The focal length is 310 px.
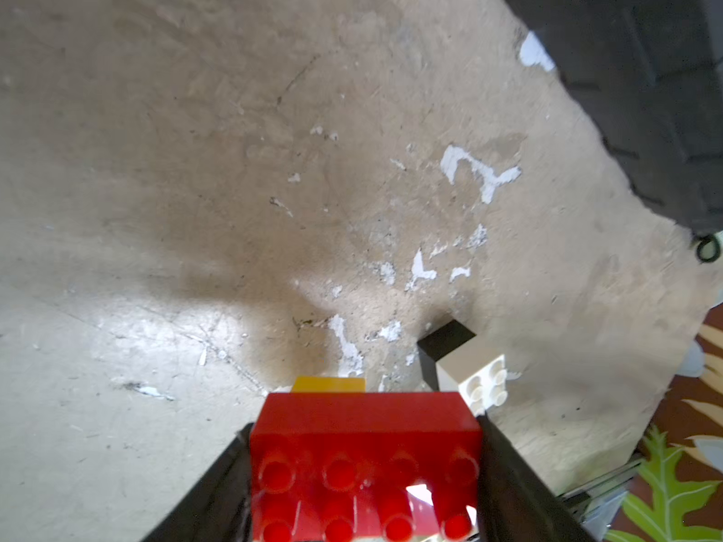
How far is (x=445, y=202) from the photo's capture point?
0.164m

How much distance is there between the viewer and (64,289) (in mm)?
106

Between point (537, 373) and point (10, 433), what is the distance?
32.2cm

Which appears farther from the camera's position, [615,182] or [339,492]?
[615,182]

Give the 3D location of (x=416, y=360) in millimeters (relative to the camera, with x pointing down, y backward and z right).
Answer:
(53, -195, 35)

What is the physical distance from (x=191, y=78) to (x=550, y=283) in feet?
0.822

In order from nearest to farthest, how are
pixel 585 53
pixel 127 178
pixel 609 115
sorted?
pixel 127 178, pixel 585 53, pixel 609 115

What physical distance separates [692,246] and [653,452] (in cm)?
41.7

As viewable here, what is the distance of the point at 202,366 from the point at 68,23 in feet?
0.377

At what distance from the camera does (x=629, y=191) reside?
0.790 feet

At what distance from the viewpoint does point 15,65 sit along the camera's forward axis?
8.5 cm

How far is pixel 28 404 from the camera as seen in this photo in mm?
113

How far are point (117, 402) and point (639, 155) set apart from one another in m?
0.294

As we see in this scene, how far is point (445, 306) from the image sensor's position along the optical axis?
0.190m

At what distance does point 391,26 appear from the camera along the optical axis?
0.123m

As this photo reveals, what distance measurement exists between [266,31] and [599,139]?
0.219 meters

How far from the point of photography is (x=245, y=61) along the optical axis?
0.349 ft

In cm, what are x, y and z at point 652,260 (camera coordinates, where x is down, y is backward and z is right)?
(-1.0, -30.3, 29.9)

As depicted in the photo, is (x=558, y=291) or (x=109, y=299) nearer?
(x=109, y=299)

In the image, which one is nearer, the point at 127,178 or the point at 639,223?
the point at 127,178

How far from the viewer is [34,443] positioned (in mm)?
117

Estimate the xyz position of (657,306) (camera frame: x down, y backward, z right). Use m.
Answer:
(0.040, -0.349, 0.349)

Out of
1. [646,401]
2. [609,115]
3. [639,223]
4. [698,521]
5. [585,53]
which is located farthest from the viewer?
[698,521]
